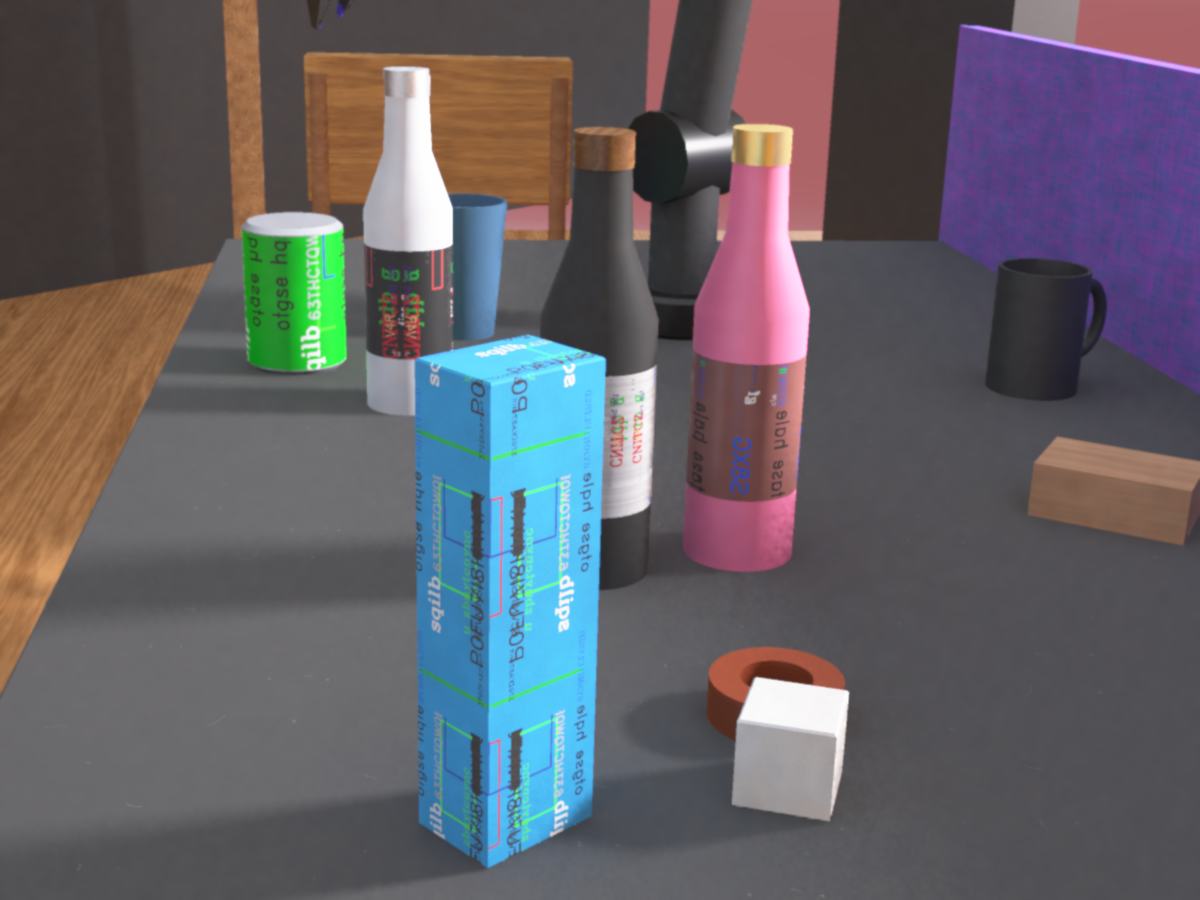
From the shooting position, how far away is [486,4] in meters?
5.61

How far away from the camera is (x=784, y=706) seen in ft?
2.02

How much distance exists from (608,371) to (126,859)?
32.8cm

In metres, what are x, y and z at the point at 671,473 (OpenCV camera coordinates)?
(0.045, 0.015, 0.984)

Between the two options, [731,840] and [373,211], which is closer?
[731,840]

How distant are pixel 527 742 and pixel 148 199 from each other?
4411 mm

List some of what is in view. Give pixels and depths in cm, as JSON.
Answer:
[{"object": "can", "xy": [294, 293], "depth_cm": 114.3}, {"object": "cup", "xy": [476, 263], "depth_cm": 125.2}]

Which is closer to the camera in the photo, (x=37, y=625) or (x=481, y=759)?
(x=481, y=759)

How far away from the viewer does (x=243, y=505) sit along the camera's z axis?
2.987 ft

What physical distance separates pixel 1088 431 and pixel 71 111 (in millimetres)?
3918

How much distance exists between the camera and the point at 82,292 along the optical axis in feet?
14.76

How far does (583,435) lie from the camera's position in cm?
54.8

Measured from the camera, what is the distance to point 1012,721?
27.11 inches

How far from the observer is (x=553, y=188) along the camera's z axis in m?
2.53

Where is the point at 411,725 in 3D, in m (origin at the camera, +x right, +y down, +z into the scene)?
(-0.081, 0.118, 0.670)

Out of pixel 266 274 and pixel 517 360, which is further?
pixel 266 274

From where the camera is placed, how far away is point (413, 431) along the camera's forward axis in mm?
1049

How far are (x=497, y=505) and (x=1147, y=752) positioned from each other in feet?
1.05
